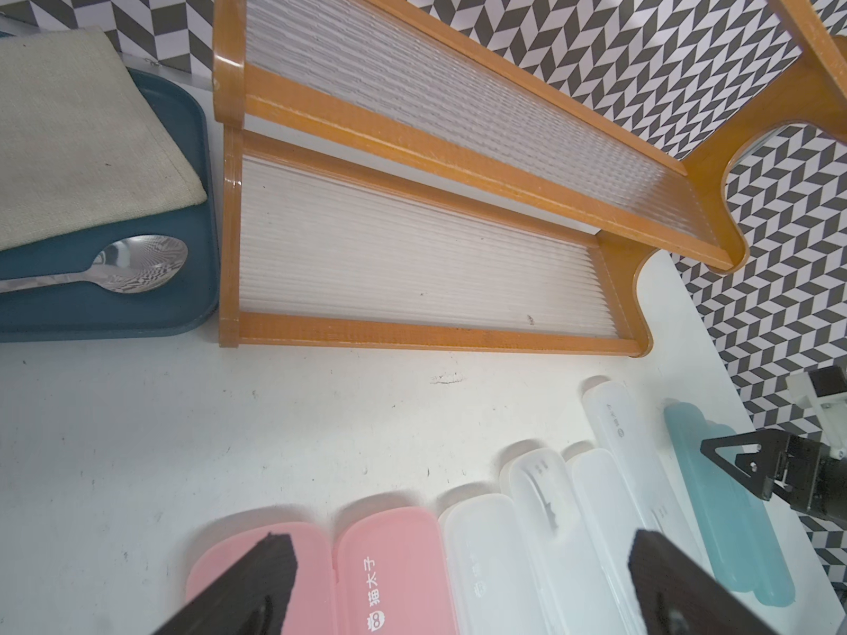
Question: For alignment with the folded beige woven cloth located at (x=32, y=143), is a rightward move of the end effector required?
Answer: no

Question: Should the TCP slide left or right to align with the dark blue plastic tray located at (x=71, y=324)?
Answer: left

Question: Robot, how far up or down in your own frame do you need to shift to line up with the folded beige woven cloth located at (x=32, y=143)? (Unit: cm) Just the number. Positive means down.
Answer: -8.9

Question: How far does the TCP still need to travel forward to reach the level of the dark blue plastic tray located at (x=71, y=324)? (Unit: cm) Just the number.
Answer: 13.4

